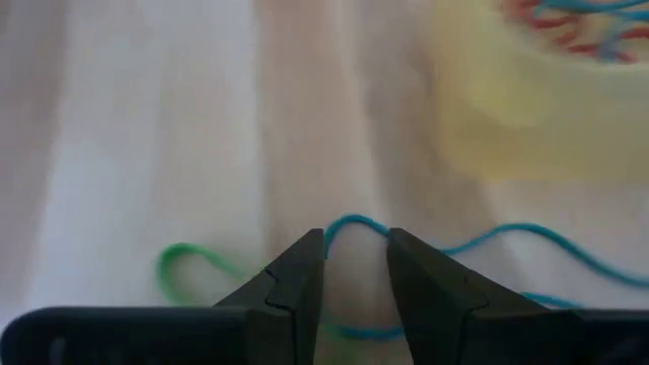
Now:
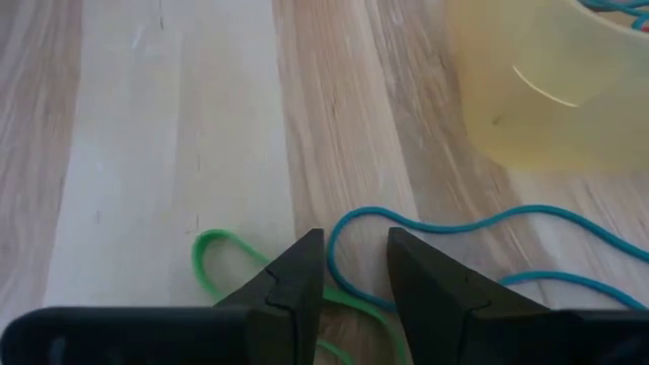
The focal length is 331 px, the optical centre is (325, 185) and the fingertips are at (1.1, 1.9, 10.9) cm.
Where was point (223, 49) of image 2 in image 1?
[202, 54]
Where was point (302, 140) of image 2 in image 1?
[275, 147]
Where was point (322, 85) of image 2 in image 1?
[298, 91]
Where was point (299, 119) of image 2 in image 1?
[273, 125]
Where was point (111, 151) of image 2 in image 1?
[94, 157]
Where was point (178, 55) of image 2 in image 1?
[159, 60]
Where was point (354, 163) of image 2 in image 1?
[325, 171]
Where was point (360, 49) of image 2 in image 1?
[337, 54]
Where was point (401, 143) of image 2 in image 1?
[373, 151]
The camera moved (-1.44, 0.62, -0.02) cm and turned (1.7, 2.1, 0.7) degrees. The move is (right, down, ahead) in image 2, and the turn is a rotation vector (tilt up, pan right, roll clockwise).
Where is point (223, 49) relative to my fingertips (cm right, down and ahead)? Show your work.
Same point in image 1: (202, 54)
Lens distortion: small
Corrected for the turn = (202, 54) rotated by (-1.7, -2.1, -0.7) degrees = (188, 65)
Parallax in x = 188 - 223 = -35 px
Pixels from centre = 188 - 325 = -137 px
Depth = (focal length · move right - pixels from centre · move ahead) / parallax = (331 · (-1.44) - (-137) · (-0.02)) / (-35) = (-476.64 - 2.74) / (-35) = -479.38 / (-35) = 13.7 cm
Right of the camera = (x - centre x) · depth / focal length = (223 - 325) · 13.7 / 331 = -4.2 cm
Down from the camera = (y - centre y) · depth / focal length = (49 - 185) · 13.7 / 331 = -5.6 cm
Offset = (right, down, depth) - fingertips = (-4.2, -5.6, 13.7) - (1.1, 1.9, 10.9) = (-5.3, -7.5, 2.8) cm
Between the fingers? no
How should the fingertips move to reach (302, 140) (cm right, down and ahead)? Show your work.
Same point in image 1: (275, 147)
Lens distortion: small
Corrected for the turn = (275, 147) rotated by (-1.7, -2.1, -0.7) degrees = (262, 157)
Parallax in x = 262 - 302 = -40 px
Pixels from centre = 262 - 325 = -63 px
Depth = (focal length · move right - pixels from centre · move ahead) / parallax = (331 · (-1.44) - (-63) · (-0.02)) / (-40) = (-476.64 - 1.26) / (-40) = -477.9 / (-40) = 11.9 cm
Right of the camera = (x - centre x) · depth / focal length = (302 - 325) · 11.9 / 331 = -0.8 cm
Down from the camera = (y - centre y) · depth / focal length = (140 - 185) · 11.9 / 331 = -1.6 cm
Offset = (right, down, depth) - fingertips = (-0.8, -1.6, 11.9) - (1.1, 1.9, 10.9) = (-1.9, -3.5, 1.0) cm
Between the fingers? no
